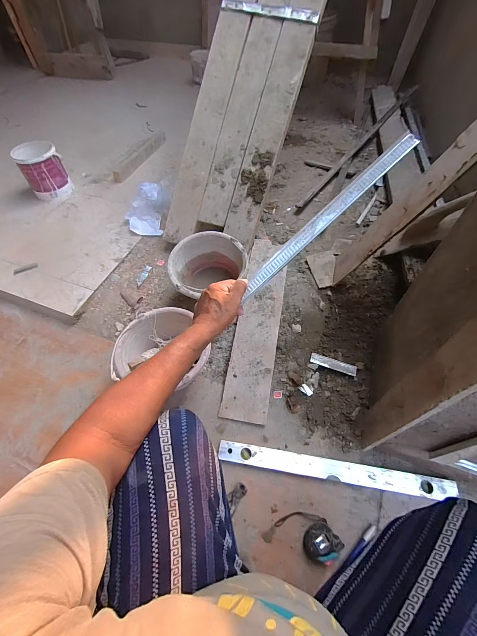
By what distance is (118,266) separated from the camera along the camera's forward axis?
42.46 inches

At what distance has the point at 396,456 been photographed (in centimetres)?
72.2

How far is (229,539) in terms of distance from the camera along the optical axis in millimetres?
415

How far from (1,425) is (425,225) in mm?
1408

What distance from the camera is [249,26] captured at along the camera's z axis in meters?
0.962

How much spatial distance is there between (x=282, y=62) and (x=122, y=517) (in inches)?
51.75

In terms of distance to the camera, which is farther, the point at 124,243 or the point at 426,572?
the point at 124,243

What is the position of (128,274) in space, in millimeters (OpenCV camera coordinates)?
(-424, -167, 1065)

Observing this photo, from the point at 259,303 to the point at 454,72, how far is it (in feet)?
5.819

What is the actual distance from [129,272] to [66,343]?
1.101 feet

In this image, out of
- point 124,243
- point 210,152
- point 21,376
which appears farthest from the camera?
point 124,243

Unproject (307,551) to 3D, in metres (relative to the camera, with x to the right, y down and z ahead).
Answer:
(0.154, 0.522, 0.617)

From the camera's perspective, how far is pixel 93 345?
0.923 meters

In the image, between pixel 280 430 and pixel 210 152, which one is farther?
pixel 210 152

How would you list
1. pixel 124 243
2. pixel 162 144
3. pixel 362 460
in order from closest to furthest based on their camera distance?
pixel 362 460
pixel 124 243
pixel 162 144

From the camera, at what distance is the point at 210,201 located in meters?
1.029

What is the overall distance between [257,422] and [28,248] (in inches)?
45.09

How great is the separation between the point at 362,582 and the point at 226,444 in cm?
41.6

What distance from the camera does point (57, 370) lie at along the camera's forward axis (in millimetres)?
884

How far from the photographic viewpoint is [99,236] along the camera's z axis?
1.161m

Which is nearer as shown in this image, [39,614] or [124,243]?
[39,614]

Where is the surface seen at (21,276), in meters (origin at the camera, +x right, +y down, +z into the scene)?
(-0.831, -0.159, 1.054)

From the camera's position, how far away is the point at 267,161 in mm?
970
